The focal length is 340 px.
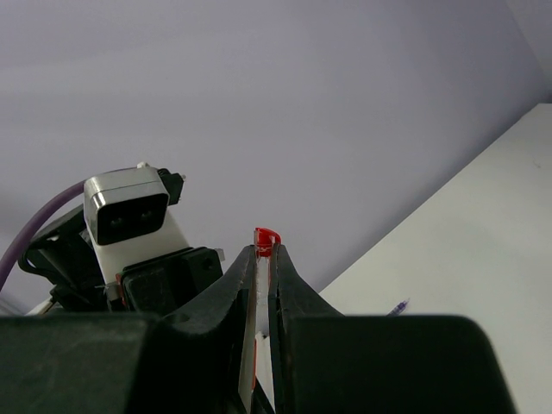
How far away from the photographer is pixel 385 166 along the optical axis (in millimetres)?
638

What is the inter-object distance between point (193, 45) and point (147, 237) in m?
0.429

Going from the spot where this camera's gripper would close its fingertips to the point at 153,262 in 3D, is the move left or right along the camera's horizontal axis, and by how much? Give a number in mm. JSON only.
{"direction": "left", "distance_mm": 74}

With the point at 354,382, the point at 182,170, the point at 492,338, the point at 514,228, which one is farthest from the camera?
the point at 182,170

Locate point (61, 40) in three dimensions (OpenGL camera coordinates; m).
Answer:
(-0.333, 0.261, -0.520)

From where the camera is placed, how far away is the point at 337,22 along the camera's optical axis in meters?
0.553

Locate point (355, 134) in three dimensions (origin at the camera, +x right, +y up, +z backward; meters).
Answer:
(0.140, 0.136, -0.613)

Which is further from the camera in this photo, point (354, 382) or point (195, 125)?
point (195, 125)

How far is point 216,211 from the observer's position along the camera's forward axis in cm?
63.6

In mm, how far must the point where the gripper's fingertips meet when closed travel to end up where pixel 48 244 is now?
194

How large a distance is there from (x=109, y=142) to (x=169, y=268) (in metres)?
0.448

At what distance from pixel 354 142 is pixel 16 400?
62.6cm

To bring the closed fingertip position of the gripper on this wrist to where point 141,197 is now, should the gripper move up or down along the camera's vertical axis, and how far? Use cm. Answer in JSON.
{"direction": "up", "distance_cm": 2.6}

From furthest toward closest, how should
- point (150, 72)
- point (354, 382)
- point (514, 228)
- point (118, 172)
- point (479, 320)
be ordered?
point (150, 72) > point (514, 228) > point (479, 320) > point (118, 172) > point (354, 382)

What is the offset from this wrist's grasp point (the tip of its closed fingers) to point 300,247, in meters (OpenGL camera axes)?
(0.050, -0.057, -0.526)

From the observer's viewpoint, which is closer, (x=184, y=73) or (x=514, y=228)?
(x=514, y=228)

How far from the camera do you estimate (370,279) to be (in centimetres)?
59.9

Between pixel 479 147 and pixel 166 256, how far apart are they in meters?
0.638

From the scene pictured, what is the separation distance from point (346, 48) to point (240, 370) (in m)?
0.595

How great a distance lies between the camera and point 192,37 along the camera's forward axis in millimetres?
539

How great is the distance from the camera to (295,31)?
551mm

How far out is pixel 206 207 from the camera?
2.072 ft

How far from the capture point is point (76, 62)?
53.2 centimetres

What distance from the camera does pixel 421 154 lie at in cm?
63.7

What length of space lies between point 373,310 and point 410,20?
480 mm

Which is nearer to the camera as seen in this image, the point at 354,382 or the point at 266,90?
the point at 354,382

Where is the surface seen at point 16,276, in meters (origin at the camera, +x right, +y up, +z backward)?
(-0.475, -0.122, -0.614)
